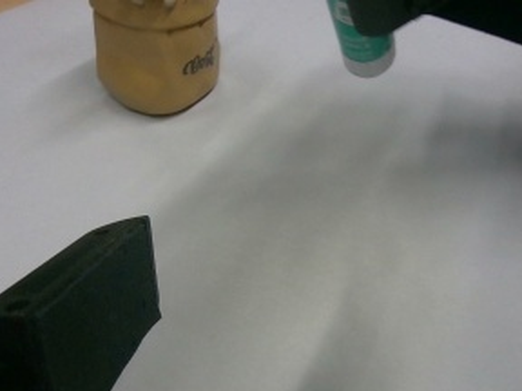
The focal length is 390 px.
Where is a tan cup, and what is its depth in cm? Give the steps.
Position in the image: (158, 53)
Edges: (96, 57), (218, 57)
Apparent size = 218 − 96 = 122 px
True size ≈ 7.6 cm
Distance from the camera = focal length × true size / apparent size = 390 × 7.6 / 122 = 24.3 cm
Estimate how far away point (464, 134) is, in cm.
30.6
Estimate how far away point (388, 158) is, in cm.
27.5
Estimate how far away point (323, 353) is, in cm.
17.9
